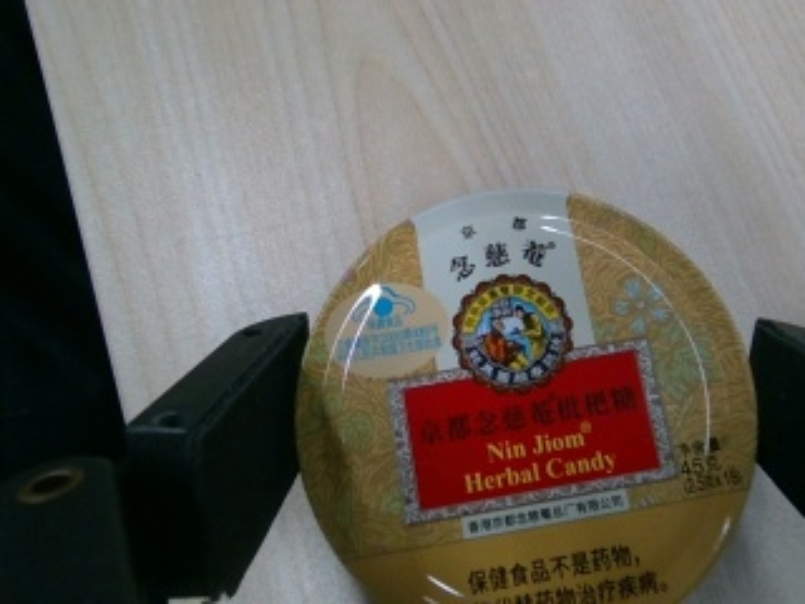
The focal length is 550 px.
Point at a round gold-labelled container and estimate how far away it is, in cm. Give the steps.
Location: (527, 419)
Edge pixels: (298, 397), (753, 397)
Size in the image = 753 - 298 = 455 px
Real size ≈ 6.7 cm
Distance from the camera = focal length × real size / size in the image = 550 × 6.7 / 455 = 8.1 cm
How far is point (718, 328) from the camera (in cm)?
8.6
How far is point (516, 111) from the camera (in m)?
0.118
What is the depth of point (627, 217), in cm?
8.9
